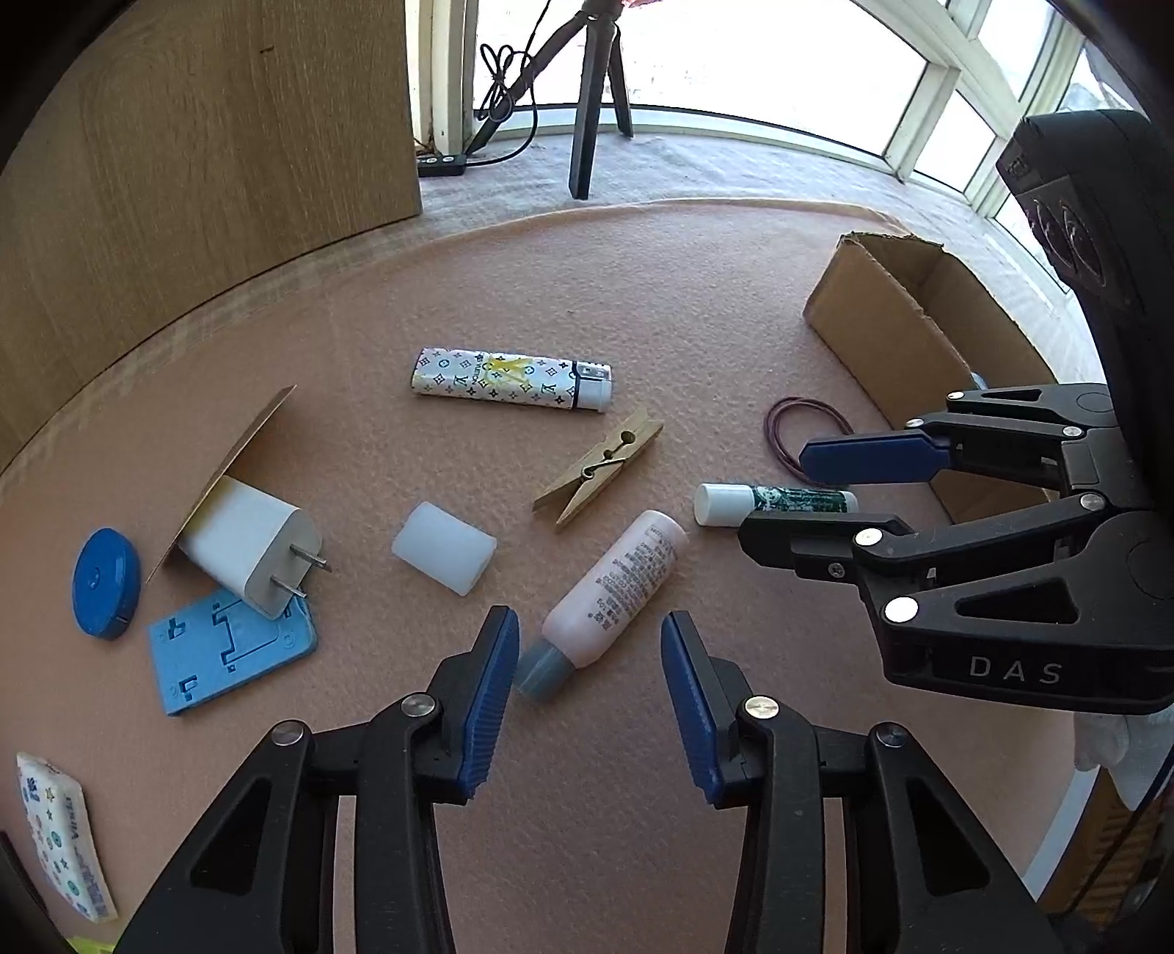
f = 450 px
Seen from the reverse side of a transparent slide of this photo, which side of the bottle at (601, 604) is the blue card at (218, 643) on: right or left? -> Right.
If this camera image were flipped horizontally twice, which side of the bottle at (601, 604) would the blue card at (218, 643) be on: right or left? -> Left.
